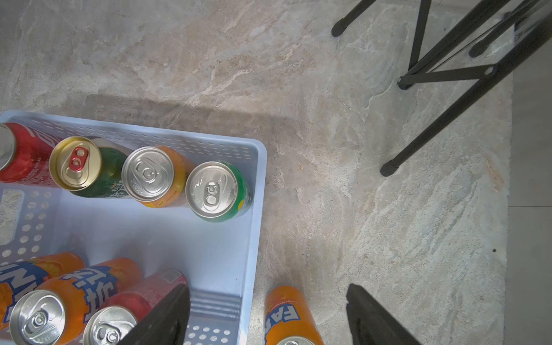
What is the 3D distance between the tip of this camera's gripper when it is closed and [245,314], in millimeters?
153

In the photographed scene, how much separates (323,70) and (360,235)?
26.8 centimetres

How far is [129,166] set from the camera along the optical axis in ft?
0.672

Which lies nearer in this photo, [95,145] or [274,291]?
[95,145]

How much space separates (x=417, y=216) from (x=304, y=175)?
192 millimetres

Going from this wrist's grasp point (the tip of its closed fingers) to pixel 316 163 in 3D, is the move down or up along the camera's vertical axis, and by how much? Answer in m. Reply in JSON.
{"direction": "up", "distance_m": 0.080}

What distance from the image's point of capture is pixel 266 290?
298 millimetres

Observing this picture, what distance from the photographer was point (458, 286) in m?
0.300

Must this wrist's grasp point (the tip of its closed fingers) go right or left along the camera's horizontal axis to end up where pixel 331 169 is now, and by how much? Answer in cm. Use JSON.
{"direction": "right", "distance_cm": 10.5}

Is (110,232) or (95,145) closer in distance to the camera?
(95,145)

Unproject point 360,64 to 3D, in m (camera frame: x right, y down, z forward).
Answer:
(0.162, -0.193, 0.338)

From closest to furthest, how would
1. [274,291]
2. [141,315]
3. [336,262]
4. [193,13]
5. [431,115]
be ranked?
[141,315], [274,291], [336,262], [431,115], [193,13]

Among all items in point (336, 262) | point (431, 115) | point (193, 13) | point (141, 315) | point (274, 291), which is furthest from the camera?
point (193, 13)

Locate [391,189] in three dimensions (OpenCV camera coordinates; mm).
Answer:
(202, 10, 315)

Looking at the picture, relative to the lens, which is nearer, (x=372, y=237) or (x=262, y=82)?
(x=372, y=237)

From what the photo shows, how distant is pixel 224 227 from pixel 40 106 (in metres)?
0.381

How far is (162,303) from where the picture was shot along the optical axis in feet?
0.251

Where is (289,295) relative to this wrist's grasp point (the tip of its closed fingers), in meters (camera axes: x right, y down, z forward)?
(0.030, 0.090, 0.165)

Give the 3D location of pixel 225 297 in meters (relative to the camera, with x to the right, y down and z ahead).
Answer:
(-0.064, 0.163, 0.295)

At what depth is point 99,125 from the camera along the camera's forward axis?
0.245 meters

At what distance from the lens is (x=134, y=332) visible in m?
0.063

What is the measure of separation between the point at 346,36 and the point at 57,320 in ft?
1.739

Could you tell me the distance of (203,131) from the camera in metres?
0.328

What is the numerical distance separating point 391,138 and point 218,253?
1.092ft

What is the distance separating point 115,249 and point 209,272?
15.4cm

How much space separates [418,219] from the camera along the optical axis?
0.311 m

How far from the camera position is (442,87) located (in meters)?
0.333
